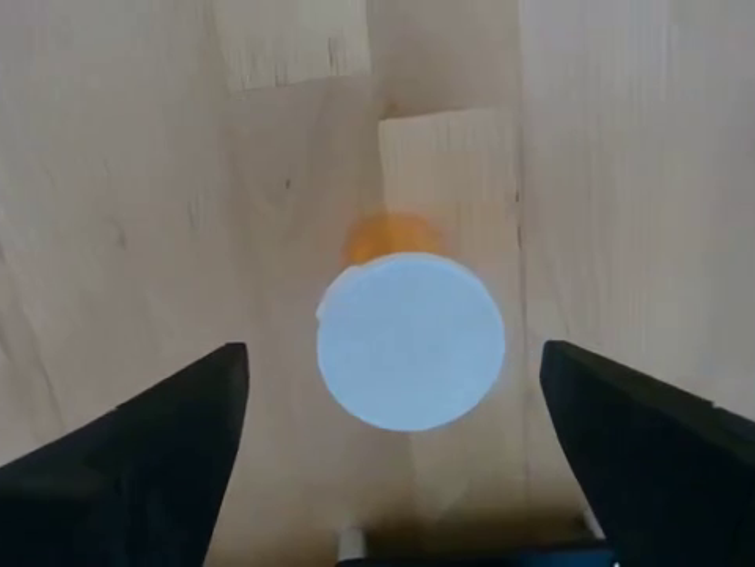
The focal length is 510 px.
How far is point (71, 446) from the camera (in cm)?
6.4
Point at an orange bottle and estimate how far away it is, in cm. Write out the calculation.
Pixel: (409, 340)
Endpoints: (344, 271), (472, 408)
Span in pixels = sqrt((472 - 344)**2 + (408 - 271)**2) = 187 px
True span ~ 4.5 cm
Depth = focal length * true span / span in pixels = 510 * 4.5 / 187 = 12.3 cm
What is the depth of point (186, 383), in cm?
8.3
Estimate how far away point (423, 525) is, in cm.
22.1
